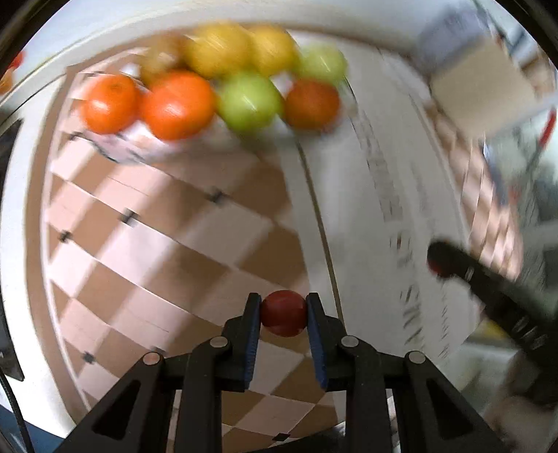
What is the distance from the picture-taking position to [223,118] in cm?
16.1

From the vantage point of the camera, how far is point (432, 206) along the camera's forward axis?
9.61 inches

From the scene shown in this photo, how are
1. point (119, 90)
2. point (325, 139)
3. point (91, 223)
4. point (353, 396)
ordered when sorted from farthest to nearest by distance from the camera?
point (325, 139), point (91, 223), point (119, 90), point (353, 396)

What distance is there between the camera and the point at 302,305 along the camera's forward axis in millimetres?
108

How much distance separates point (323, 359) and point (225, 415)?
17.2cm

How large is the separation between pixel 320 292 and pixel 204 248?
0.11m

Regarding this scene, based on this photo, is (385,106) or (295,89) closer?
(295,89)

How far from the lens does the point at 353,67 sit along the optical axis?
26.4cm

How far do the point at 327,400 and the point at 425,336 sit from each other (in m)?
0.14

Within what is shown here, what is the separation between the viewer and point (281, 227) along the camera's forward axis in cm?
19.7

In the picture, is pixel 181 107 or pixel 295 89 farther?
pixel 295 89

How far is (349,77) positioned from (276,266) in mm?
275

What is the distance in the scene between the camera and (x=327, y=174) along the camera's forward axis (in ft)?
0.71

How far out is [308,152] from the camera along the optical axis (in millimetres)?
216

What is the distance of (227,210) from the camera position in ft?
0.62

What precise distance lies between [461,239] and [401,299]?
154 mm

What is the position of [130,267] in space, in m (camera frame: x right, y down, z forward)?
(-0.130, 0.033, 0.163)

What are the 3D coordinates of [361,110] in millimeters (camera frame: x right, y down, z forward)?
(103, -149, 246)

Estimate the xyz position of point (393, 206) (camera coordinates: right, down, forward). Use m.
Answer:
(0.128, -0.024, 0.228)

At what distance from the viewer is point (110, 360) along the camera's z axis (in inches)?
5.49

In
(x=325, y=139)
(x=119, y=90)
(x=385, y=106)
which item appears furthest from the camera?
(x=385, y=106)

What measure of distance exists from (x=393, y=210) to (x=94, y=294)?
318 millimetres

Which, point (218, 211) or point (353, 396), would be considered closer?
point (353, 396)
